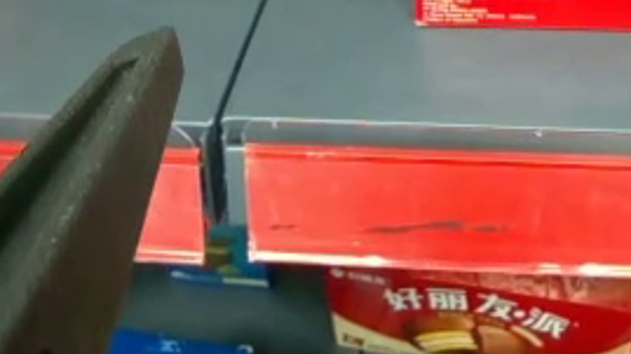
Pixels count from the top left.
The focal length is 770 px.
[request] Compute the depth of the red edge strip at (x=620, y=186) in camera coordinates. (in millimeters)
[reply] 240
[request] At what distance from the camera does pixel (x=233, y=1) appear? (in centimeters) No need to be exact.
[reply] 32
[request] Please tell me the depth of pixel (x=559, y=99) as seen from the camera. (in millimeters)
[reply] 256
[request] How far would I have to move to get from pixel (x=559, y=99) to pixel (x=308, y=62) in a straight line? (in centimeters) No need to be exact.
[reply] 9
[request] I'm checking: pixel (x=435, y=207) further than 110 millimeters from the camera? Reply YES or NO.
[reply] YES
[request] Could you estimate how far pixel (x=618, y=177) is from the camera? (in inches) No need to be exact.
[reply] 9
